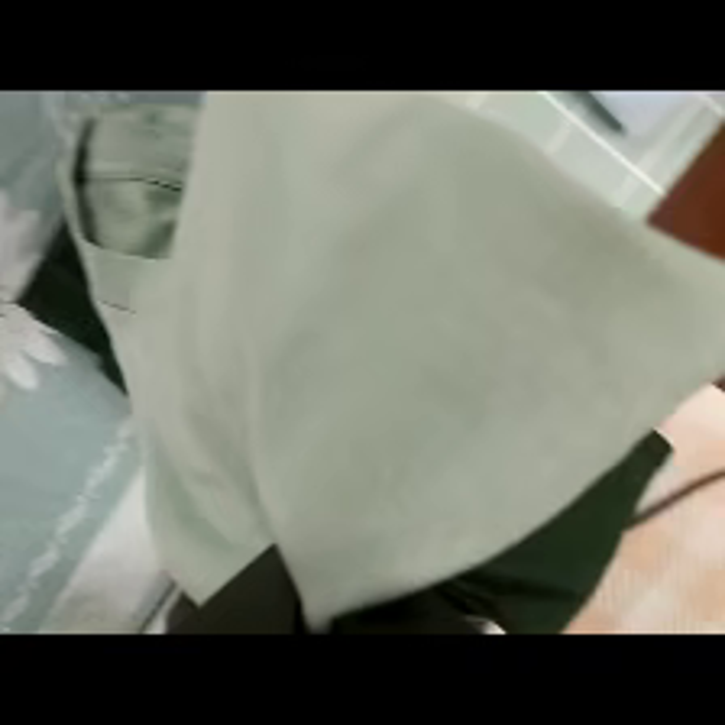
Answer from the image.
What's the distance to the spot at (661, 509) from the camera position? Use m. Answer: 0.504 m
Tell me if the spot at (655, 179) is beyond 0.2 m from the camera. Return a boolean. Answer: true
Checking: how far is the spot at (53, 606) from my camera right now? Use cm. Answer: 45.5 cm
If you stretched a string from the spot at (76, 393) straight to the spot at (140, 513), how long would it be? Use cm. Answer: 8.1 cm
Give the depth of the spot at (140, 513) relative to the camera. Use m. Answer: 0.445 m
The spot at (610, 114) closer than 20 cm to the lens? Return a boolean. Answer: false
